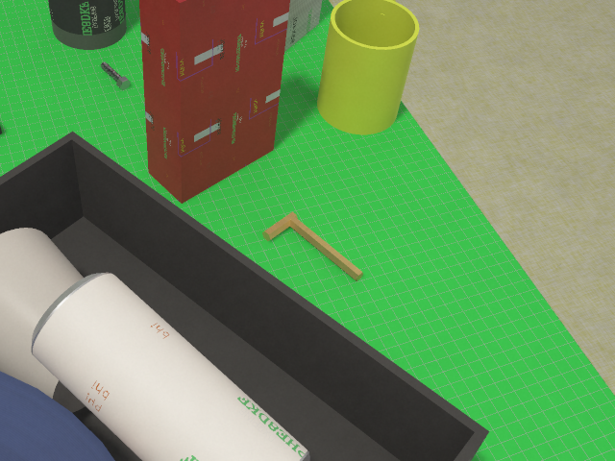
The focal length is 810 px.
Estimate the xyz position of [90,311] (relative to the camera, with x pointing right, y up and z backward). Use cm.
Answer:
(-9.7, -3.6, -36.0)

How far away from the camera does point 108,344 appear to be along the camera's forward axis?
35.5cm

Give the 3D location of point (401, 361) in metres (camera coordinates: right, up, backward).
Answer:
(0.058, -0.081, -0.505)

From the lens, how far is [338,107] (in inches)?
24.43

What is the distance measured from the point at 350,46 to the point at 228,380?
0.968 ft

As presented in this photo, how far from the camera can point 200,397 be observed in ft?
1.156

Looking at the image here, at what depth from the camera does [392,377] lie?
1.361ft

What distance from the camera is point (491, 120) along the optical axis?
5.316 ft

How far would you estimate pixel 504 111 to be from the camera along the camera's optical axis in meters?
1.642

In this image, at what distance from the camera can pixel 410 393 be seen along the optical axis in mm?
412

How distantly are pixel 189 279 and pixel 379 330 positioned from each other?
0.408ft

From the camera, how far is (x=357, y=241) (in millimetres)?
564

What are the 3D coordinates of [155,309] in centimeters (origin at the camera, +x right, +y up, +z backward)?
(-9.5, -5.0, -50.5)

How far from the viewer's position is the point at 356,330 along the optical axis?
0.516 metres

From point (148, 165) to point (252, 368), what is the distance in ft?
0.580
